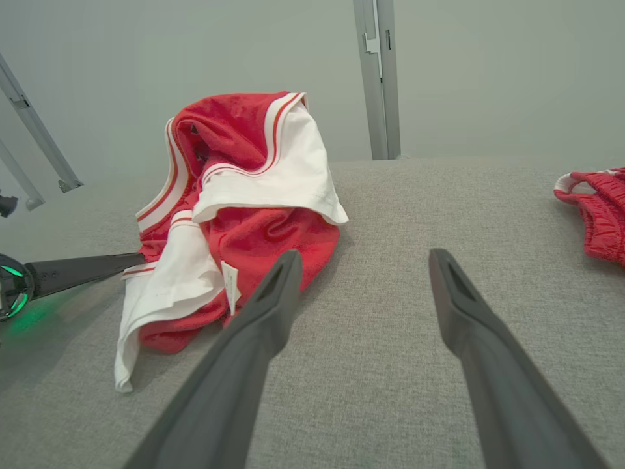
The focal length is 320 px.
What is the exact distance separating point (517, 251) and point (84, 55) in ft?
3.49

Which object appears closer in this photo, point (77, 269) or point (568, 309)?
point (568, 309)

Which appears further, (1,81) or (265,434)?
(1,81)

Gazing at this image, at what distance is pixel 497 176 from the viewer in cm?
33.3

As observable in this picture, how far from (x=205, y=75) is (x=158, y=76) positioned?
0.430ft

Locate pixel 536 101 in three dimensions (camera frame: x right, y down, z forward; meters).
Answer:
(0.449, -0.268, 0.587)

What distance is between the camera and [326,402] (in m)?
0.18

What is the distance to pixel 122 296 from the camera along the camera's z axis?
30.1cm

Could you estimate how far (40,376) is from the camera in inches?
9.97

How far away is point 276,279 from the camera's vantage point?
98mm

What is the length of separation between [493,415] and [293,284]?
0.06 meters

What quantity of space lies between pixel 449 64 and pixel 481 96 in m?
0.09

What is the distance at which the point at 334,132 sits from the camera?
0.76 meters

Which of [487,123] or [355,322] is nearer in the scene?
[355,322]

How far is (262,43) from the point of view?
0.70 m

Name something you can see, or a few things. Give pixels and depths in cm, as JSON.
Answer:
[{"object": "pale wall", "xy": [555, 65], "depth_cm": 54.3}, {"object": "grey post", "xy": [380, 77], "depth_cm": 66.4}]

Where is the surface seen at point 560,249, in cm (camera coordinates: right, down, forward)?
(19.0, 1.2, 22.3)

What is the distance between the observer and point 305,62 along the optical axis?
27.17 inches
